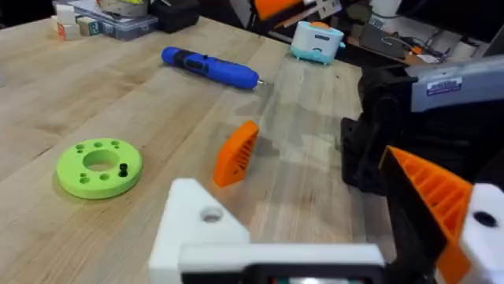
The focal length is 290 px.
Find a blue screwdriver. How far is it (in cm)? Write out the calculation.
Location: (226, 72)
Opposite edges: (210, 78), (216, 58)
Size in the image = sqrt((216 - 210)^2 + (78 - 58)^2) = 21 px
True size ≈ 4.1 cm
Distance = focal length * true size / size in the image = 290 * 4.1 / 21 = 56.6 cm
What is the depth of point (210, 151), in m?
0.423
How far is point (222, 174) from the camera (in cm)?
35.9
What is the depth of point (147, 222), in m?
0.307
